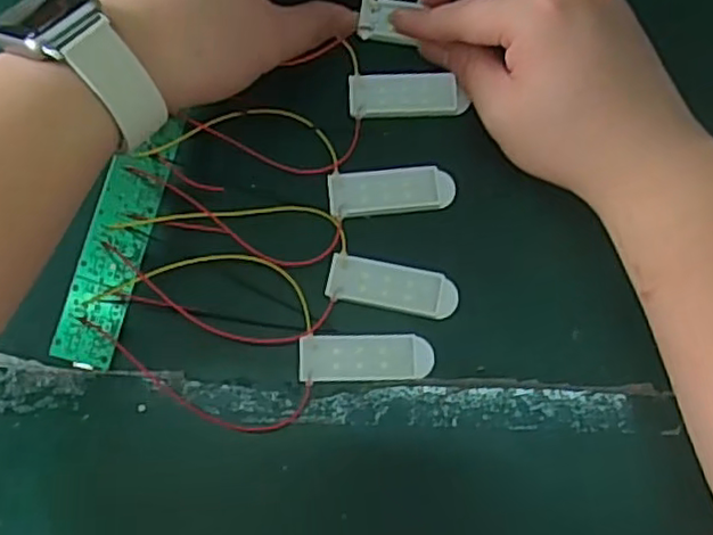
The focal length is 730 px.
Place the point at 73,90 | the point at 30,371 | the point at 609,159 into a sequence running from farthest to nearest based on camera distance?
the point at 30,371 → the point at 609,159 → the point at 73,90

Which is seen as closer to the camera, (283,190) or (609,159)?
(609,159)

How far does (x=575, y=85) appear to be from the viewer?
291mm

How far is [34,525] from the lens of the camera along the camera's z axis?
0.307 metres

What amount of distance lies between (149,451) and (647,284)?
22.1 centimetres

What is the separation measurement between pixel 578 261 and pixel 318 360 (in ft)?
0.410

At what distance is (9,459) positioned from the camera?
0.315 meters

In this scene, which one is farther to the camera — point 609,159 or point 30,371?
point 30,371

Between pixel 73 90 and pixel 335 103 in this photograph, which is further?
pixel 335 103

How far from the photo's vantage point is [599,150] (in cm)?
29.4

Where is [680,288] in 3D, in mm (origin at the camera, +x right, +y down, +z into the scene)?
(125, 8, 284)

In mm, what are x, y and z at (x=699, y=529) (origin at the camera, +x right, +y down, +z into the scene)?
(141, 108, 301)

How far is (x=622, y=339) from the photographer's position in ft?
1.070

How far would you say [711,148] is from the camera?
0.297m

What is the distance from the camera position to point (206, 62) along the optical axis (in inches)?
11.12

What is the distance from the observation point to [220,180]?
0.345m

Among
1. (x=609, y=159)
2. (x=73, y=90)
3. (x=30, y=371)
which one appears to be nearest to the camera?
(x=73, y=90)

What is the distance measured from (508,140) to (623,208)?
5.8cm

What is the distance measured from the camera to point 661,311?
0.966 feet

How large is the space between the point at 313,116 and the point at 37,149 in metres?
0.140

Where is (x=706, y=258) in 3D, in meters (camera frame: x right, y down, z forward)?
(0.132, -0.003, 0.276)

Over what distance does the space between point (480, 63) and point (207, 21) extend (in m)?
0.124

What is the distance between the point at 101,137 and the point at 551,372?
212 millimetres
